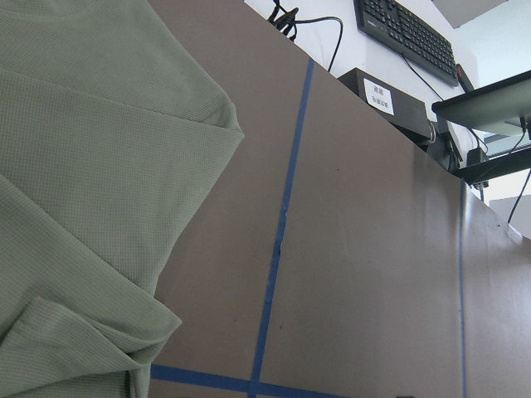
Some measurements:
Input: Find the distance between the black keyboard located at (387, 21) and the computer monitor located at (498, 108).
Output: roughly 15.1 inches
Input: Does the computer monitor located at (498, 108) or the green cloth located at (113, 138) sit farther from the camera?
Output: the computer monitor
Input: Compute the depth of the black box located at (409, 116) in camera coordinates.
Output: roughly 29.1 inches
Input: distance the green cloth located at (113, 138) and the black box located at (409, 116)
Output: roughly 23.4 inches
